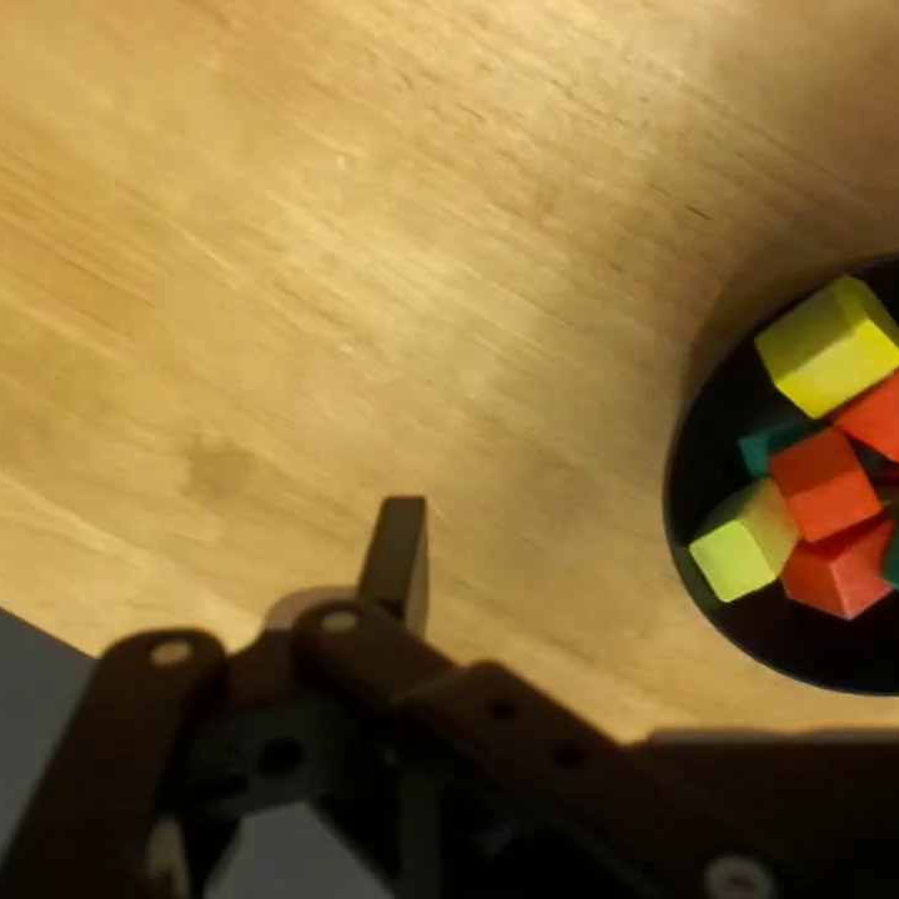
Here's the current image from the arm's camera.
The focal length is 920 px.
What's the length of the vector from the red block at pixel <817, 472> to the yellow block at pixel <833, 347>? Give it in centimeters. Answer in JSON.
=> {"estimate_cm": 5}
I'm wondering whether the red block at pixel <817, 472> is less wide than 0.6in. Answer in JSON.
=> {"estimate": false}
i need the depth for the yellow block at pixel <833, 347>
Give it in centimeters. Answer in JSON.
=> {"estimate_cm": 32}
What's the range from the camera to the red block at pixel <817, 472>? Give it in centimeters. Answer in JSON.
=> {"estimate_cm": 34}
